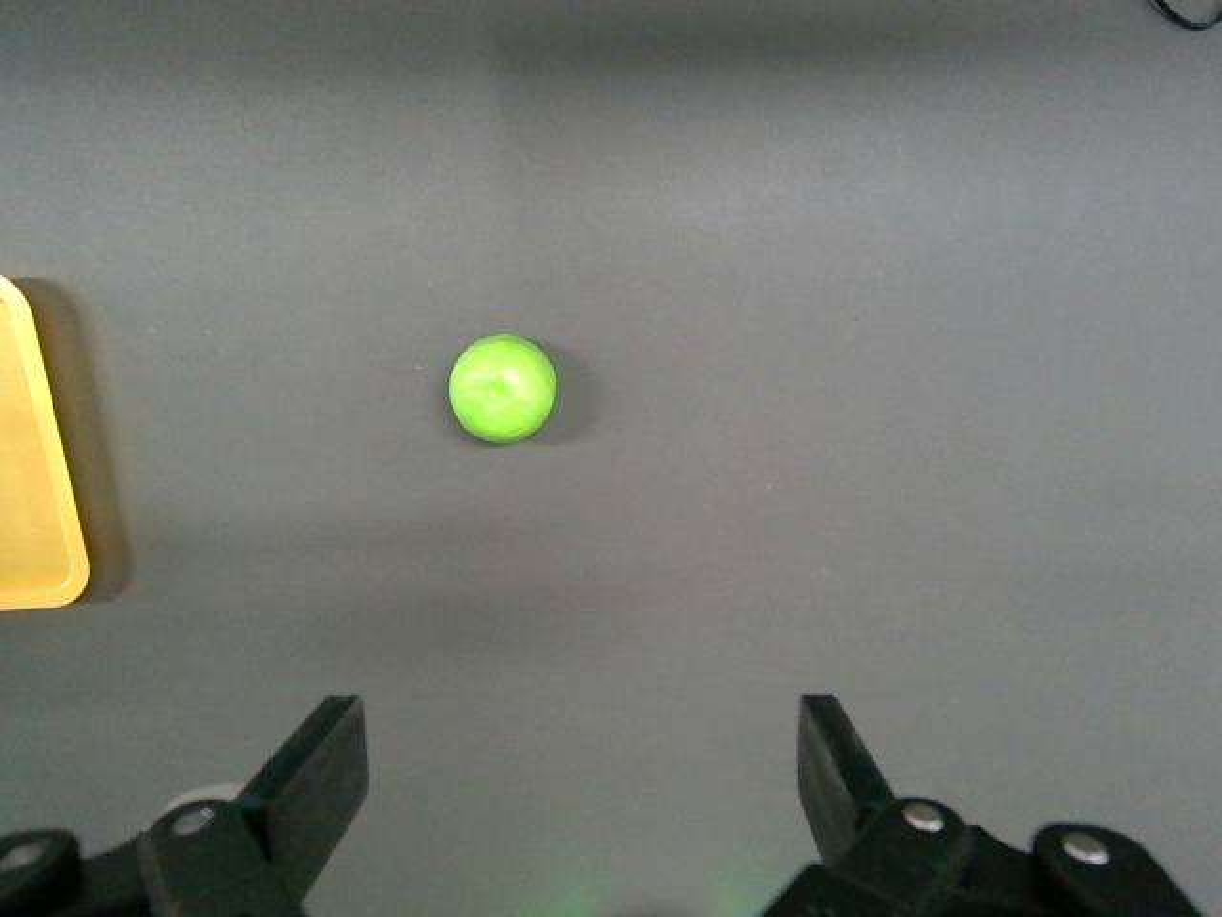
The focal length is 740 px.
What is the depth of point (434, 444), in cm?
58.2
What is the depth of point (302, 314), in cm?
56.1
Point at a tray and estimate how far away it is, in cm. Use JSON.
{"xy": [29, 478], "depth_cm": 58.9}
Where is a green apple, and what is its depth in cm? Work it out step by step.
Location: (505, 386)
Opposite edges: (447, 389), (556, 389)
Size in the image = 556 - 447 = 109 px
Actual size ≈ 7.5 cm
Depth = focal length · actual size / size in the image = 740 · 7.5 / 109 = 50.9 cm
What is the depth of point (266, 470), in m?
0.59
